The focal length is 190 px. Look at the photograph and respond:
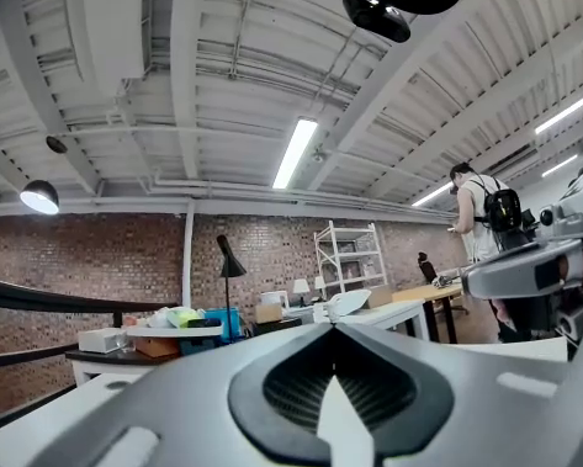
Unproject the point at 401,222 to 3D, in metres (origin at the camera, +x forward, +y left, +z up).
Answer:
(4.507, -2.968, 0.307)

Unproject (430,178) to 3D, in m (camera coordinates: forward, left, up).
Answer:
(3.502, -3.206, 1.329)

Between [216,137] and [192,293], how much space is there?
2.215m

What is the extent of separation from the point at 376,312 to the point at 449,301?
3.554 feet

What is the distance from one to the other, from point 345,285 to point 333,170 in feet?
7.063

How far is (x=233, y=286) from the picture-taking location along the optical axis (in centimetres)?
281.8

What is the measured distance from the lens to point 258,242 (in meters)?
3.172

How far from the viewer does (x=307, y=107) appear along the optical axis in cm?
200.4

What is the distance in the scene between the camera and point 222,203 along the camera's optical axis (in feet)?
10.520

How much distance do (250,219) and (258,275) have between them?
965 millimetres

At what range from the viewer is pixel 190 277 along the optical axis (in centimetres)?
267.6

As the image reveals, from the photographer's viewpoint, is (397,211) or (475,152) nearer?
(475,152)

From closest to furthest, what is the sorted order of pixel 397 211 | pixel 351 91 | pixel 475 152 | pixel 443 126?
pixel 351 91, pixel 443 126, pixel 475 152, pixel 397 211

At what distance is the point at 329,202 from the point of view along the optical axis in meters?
3.632

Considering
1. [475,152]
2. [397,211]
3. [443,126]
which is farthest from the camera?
[397,211]

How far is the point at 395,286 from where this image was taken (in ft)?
12.218

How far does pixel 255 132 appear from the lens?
2.333 m

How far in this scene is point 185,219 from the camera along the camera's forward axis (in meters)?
2.949

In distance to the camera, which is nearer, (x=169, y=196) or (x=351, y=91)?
(x=351, y=91)

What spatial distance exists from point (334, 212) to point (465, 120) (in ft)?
9.522

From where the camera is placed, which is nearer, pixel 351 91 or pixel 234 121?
pixel 351 91

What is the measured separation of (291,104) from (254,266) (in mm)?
2379

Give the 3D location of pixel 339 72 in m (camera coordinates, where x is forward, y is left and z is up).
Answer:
(1.557, -0.435, 1.718)
